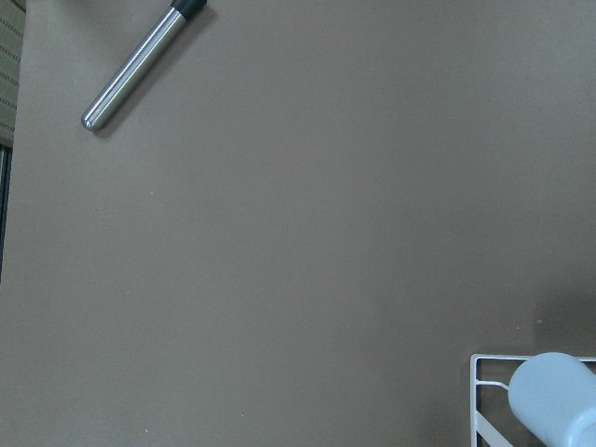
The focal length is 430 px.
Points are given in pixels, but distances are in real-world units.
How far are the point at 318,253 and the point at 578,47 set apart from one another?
379mm

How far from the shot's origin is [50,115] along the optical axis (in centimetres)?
52.3

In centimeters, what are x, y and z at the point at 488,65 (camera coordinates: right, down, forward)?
(21.7, -18.4, 49.5)

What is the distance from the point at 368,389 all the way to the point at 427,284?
0.432 feet

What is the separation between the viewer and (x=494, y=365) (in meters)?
0.463

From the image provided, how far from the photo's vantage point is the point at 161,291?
495 mm

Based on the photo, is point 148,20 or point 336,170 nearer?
point 336,170

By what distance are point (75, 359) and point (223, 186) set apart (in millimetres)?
259

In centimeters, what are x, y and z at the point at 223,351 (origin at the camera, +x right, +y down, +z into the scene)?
(-8.3, 14.0, 48.4)

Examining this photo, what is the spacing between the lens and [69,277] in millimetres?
504

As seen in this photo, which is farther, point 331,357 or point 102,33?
point 102,33

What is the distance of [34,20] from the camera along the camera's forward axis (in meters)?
0.539

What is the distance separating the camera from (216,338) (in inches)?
19.12

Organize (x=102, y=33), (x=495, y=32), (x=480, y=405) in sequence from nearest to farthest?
(x=480, y=405)
(x=495, y=32)
(x=102, y=33)

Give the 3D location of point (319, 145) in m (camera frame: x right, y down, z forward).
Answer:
(0.025, -0.093, 0.499)

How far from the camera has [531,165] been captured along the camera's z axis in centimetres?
48.1

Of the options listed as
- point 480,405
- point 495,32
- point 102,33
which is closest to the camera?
point 480,405

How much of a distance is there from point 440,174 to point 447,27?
174 mm

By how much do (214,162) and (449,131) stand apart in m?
0.271

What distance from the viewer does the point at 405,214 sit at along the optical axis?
19.09 inches

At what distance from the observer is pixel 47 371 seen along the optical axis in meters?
0.495

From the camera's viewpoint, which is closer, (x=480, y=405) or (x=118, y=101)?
(x=480, y=405)

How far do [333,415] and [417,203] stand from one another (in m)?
0.250
